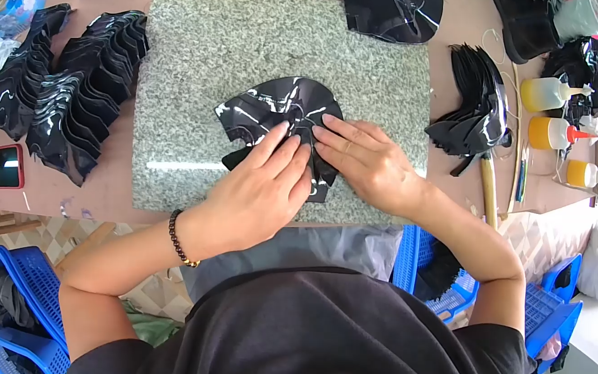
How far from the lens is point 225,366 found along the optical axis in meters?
0.188

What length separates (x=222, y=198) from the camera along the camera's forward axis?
0.256 meters

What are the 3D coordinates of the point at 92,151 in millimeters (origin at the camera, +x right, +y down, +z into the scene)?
(-251, -42, 271)

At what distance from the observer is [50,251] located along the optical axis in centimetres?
88.2

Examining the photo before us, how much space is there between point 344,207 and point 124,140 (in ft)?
1.028

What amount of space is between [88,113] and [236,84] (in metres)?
0.192

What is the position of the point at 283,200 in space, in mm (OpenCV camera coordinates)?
(-15, 13, 272)

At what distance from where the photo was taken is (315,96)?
1.065ft

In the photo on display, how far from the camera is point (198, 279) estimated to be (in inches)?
16.34

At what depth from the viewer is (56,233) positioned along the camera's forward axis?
0.893 metres

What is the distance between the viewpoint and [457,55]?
34.7cm

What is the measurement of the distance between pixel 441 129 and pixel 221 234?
1.042 feet

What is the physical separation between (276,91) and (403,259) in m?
0.703

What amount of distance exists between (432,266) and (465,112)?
680mm

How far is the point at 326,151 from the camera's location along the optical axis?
0.324 metres

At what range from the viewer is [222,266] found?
378mm

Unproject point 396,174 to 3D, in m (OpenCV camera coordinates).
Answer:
(0.111, -0.013, 0.301)

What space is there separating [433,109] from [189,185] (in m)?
0.366
